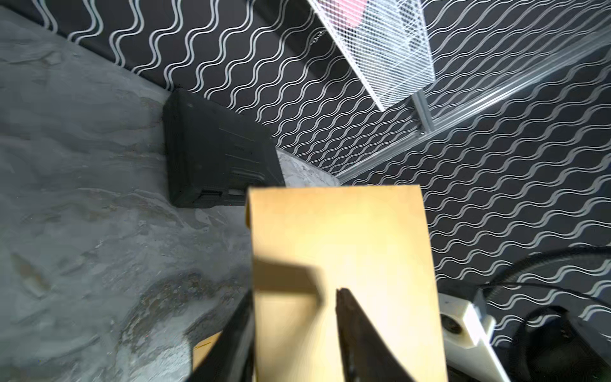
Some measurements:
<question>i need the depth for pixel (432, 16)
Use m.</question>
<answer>Approximately 0.452 m.</answer>
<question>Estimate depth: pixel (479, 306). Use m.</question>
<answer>Approximately 0.202 m.</answer>
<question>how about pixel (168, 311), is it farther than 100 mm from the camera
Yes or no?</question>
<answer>Yes.</answer>
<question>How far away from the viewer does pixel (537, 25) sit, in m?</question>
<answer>Approximately 0.527 m.</answer>
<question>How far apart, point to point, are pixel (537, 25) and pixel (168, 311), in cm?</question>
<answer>Approximately 94.8 cm.</answer>
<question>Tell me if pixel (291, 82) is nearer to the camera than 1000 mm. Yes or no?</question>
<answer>Yes.</answer>
